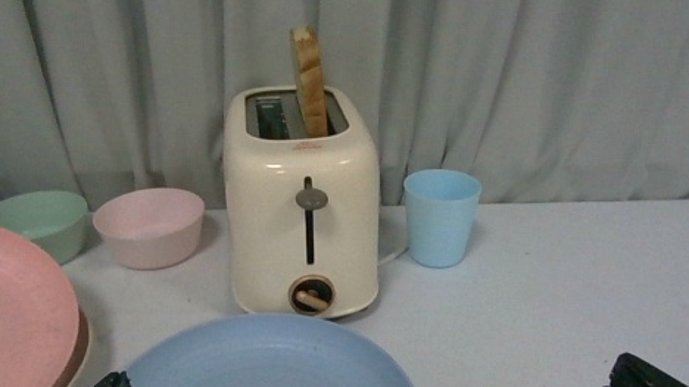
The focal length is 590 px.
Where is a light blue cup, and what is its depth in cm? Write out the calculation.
Position in the image: (435, 214)
Endpoints: (442, 169), (442, 267)
Size in the image = 267 - 169 = 98 px
True size ≈ 10.5 cm
Distance from the camera = focal length · true size / size in the image = 590 · 10.5 / 98 = 63.2 cm
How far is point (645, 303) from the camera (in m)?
0.555
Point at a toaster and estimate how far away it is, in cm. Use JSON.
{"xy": [304, 196], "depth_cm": 44.8}
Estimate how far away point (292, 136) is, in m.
0.505
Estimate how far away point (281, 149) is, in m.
0.472
